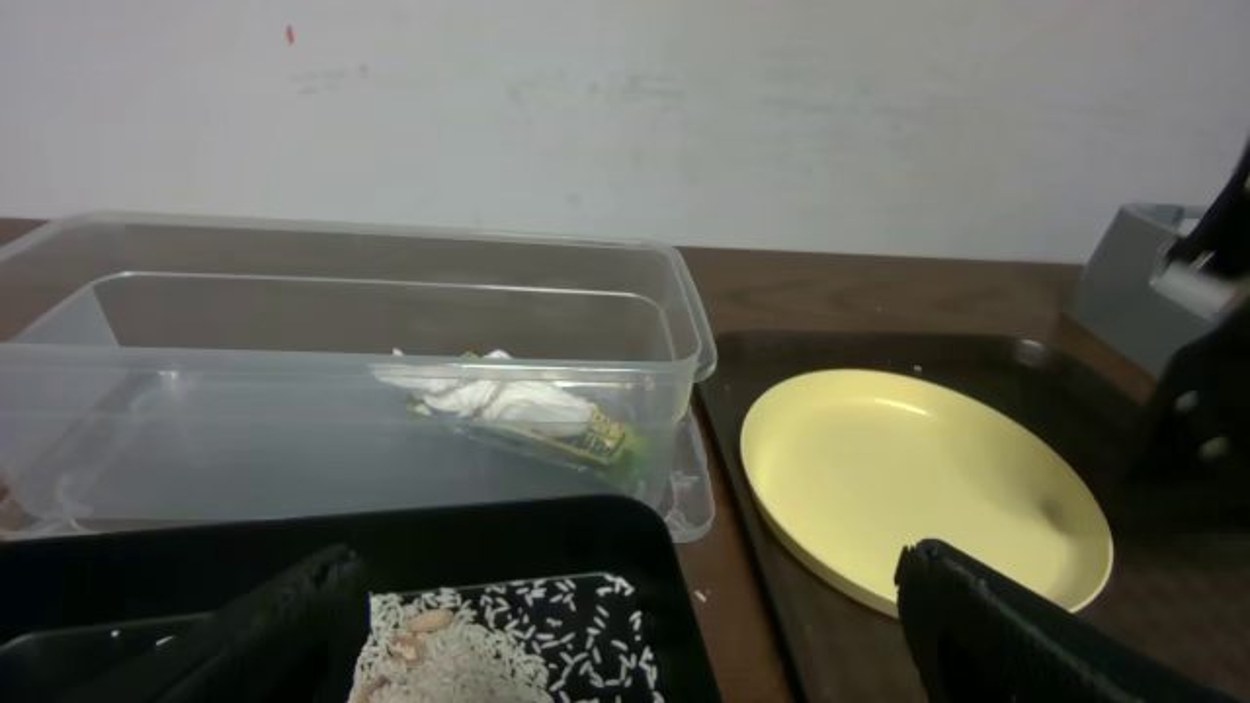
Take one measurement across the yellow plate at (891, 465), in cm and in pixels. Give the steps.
True size: about 17.4 cm
Edges: (755, 494), (1085, 487)
Apparent size = sqrt((1085 - 755)^2 + (494 - 487)^2) = 330 px
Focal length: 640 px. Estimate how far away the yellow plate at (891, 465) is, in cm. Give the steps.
Depth = focal length * true size / apparent size = 640 * 17.4 / 330 = 33.7 cm
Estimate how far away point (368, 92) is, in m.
0.51
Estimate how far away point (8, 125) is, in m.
0.50
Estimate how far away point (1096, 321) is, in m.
0.53
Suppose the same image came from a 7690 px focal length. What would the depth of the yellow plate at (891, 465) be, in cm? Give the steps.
Depth = focal length * true size / apparent size = 7690 * 17.4 / 330 = 405.5 cm
